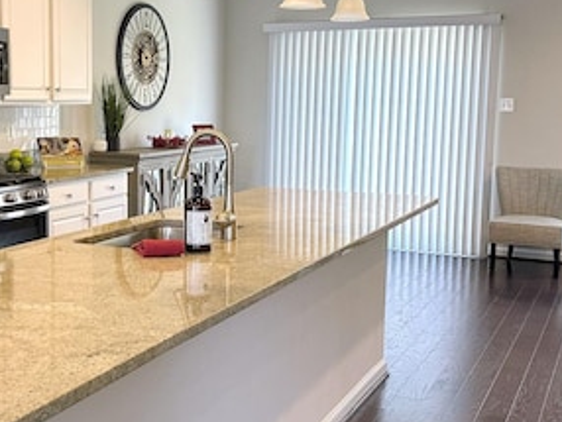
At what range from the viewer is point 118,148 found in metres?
6.17

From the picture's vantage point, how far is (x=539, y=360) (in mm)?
4682

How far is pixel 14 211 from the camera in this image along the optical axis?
13.7ft

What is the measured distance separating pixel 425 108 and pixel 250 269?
17.8 feet

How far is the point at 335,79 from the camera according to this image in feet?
25.6

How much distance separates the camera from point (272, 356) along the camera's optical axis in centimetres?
278

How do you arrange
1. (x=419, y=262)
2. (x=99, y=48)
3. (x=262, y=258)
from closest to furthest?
(x=262, y=258) < (x=99, y=48) < (x=419, y=262)

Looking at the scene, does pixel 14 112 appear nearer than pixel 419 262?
Yes

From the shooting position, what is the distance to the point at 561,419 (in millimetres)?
3847

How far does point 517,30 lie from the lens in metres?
7.23

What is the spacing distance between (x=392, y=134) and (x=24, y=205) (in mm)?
4186

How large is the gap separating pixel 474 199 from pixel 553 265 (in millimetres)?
828

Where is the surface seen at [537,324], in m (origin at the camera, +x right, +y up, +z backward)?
(1.55, -0.70, -5.39)

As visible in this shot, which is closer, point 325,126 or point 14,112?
point 14,112

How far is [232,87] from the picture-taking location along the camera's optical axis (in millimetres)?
8190

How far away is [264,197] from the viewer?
396cm

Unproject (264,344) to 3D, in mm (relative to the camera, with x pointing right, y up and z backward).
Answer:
(-60, -435, -2700)

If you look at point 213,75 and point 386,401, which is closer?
point 386,401

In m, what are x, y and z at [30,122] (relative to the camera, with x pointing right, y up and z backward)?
(-1.67, 0.59, -5.26)

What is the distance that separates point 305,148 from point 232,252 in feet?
17.8

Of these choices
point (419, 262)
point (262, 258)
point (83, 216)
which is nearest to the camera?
point (262, 258)

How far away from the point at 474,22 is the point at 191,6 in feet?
8.01

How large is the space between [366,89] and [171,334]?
6237 mm
